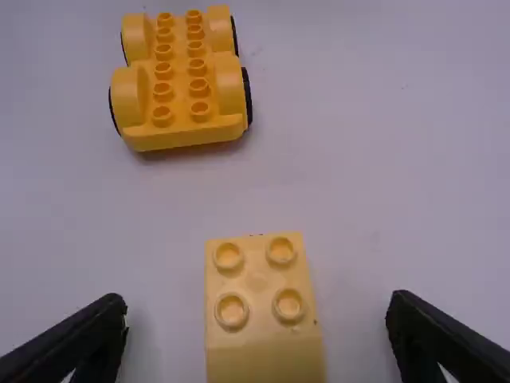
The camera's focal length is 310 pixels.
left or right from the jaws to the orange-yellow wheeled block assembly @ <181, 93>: left
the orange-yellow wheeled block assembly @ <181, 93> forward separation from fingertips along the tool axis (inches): 3.0
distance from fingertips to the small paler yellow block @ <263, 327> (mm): 8
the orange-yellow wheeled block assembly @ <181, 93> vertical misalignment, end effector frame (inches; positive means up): 2.1
